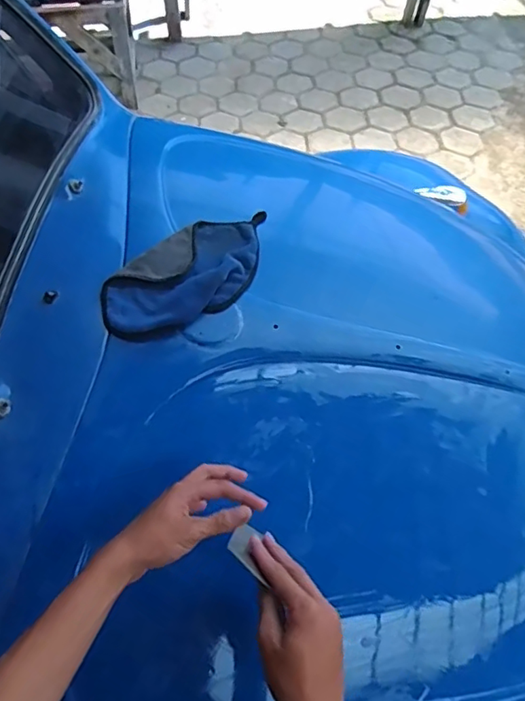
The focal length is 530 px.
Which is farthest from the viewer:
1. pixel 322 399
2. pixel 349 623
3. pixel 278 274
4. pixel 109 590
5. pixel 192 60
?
pixel 192 60

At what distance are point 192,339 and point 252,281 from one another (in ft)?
0.46

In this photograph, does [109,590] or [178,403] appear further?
[178,403]

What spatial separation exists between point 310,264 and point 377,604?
47.3 cm

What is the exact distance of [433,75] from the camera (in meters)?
2.55

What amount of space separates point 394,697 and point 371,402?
0.33 m

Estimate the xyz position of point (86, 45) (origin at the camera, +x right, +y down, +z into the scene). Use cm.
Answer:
(-73.8, -128.4, 207.5)

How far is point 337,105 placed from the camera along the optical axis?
2.41m

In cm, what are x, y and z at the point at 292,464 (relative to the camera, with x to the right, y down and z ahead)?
(3.5, 14.0, 68.7)

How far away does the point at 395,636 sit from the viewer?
65.1 cm

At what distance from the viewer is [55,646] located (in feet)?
1.43

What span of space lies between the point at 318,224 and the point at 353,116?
5.499 ft

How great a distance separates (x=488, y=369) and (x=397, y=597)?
0.35m

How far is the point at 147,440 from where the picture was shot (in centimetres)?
66.3

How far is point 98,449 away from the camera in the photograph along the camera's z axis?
25.46 inches

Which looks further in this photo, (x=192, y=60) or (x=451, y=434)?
(x=192, y=60)

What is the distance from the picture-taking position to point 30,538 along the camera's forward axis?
1.950ft

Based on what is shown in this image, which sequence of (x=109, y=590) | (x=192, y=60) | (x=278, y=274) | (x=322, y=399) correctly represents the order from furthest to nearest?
(x=192, y=60)
(x=278, y=274)
(x=322, y=399)
(x=109, y=590)

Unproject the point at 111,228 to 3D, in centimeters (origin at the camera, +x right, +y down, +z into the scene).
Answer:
(-23.7, -19.2, 80.4)

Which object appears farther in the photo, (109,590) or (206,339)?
(206,339)

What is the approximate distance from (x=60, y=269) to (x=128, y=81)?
72.57 inches

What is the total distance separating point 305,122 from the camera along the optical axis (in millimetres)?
2348

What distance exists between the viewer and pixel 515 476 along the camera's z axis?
771 millimetres
